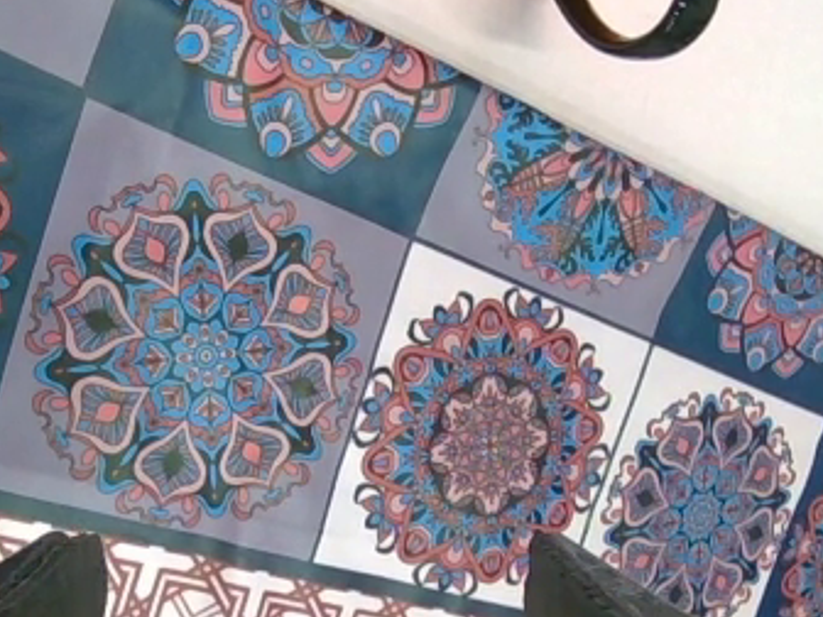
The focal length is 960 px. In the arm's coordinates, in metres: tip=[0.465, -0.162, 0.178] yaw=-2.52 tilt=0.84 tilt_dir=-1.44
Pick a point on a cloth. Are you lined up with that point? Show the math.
Cloth: pixel (118, 243)
Where the gripper would land if lowered vertically: (74, 420)
Gap right in the image ≈ 0.015 m
Gap up in the image ≈ 0.052 m
Image right, in the arm's axes = (cos(yaw), sin(yaw)) = (cos(-2.52), sin(-2.52)) = (-0.813, -0.582)
Image up, in the arm's axes = (-sin(yaw), cos(yaw)) = (0.582, -0.813)
Move = gap right × image right + gap up × image up = 0.015 × (-0.813, -0.582) + 0.052 × (0.582, -0.813) = (0.018, -0.051) m
Target = tip + move = (0.465, -0.162) + (0.018, -0.051) = (0.483, -0.213) m
Length of the move = √(0.018² + (-0.051)²) = 0.054 m
Lined up (within 0.02 m)? 0.054 ≥ 0.02, so no
